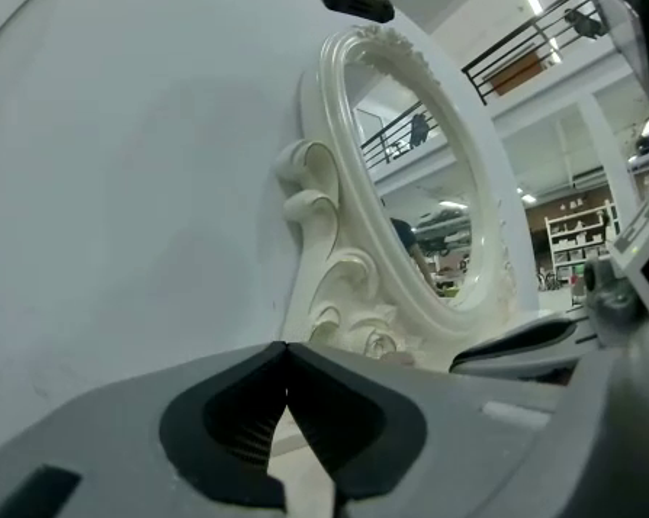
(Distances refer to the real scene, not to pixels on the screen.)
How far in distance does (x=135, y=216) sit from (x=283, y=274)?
16.4 cm

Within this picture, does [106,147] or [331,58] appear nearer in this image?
[106,147]

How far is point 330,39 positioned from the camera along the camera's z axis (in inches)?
10.64

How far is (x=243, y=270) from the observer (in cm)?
21.2

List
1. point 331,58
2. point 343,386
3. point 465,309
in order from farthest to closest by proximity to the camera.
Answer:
point 465,309
point 331,58
point 343,386

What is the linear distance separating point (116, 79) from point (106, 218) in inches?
7.25

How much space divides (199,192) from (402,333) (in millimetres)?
290

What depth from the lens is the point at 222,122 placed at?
8.29 inches

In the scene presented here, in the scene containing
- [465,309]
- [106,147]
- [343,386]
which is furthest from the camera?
[465,309]

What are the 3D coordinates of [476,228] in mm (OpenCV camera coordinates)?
(393, -71, 519)

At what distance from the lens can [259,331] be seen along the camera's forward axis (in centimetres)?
21.4

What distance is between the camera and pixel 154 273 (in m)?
0.165

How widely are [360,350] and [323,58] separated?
0.387 meters

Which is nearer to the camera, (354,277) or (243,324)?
(243,324)

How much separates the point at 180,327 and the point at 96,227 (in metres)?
0.126

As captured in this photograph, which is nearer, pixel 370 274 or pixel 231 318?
pixel 231 318

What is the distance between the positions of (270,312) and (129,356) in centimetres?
14.5

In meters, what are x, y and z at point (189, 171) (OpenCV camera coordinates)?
(-0.138, -0.090, 0.188)

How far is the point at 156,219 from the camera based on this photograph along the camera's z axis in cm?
16.8

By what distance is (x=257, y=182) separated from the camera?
22.9 cm

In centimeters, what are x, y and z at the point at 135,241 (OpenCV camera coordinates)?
(-17.3, -1.3, 15.7)

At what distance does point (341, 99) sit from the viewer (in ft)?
0.818

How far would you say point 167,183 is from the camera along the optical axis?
17.6cm
